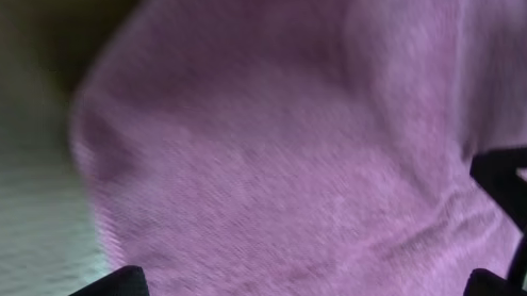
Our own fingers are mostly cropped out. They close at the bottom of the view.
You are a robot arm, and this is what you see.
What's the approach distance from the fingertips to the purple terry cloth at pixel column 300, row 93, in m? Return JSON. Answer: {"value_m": 0.080}
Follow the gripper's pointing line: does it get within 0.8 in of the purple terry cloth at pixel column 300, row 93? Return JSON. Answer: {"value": false}
